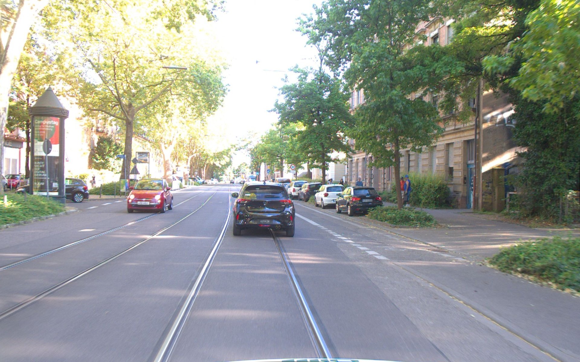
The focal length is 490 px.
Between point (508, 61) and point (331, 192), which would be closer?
point (508, 61)

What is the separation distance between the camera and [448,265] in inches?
364

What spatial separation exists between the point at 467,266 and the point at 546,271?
147 centimetres

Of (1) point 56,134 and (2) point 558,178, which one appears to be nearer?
(2) point 558,178

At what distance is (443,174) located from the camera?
26902 millimetres

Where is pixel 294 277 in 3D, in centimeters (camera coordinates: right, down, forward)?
(0, 155, 796)

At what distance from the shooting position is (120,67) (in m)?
37.9

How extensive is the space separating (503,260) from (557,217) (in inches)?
424

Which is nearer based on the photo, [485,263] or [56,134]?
[485,263]

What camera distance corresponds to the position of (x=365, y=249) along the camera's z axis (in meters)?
11.3

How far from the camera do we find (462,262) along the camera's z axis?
386 inches

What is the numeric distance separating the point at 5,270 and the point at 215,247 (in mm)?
4279

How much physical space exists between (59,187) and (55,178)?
44 cm

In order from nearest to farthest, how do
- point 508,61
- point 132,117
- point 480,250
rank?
point 508,61, point 480,250, point 132,117

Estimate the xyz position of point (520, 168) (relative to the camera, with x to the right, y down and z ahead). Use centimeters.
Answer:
(933, -39, 2016)

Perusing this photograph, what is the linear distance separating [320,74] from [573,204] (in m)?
20.7

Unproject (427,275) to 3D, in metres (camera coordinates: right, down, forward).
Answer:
(2.22, 1.56, 8.19)

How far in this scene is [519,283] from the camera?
7708mm

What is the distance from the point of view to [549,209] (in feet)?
62.5

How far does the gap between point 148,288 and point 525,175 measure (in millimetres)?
16708

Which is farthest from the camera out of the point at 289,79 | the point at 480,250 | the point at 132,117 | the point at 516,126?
the point at 132,117

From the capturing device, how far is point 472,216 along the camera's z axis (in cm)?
2115

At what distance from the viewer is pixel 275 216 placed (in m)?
12.6
